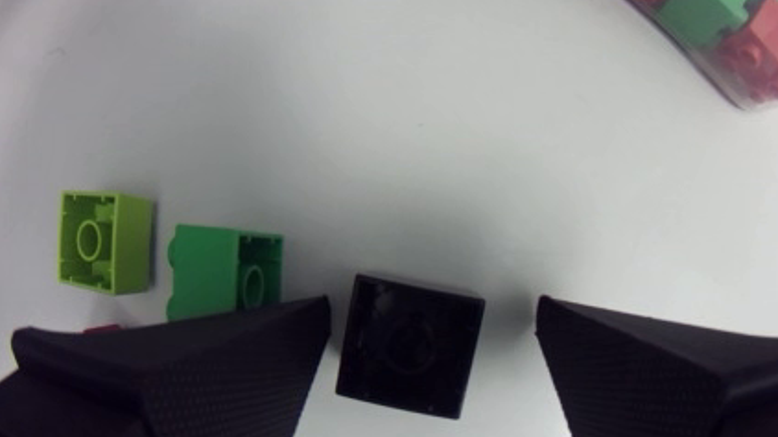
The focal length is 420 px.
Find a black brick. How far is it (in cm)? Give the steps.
Pixel: (410, 342)
Edge pixels: (345, 334), (472, 359)
Apparent size = sqrt((472 - 345)**2 + (359 - 334)**2) = 129 px
Physical size ~ 3.1 cm
Depth = focal length * physical size / apparent size = 420 * 3.1 / 129 = 10.1 cm
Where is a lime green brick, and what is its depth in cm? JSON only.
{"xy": [107, 238], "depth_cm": 10.4}
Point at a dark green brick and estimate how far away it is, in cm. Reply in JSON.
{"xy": [229, 273], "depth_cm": 8.9}
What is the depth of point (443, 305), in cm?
9.8
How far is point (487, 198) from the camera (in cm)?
12.3
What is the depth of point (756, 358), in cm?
4.4
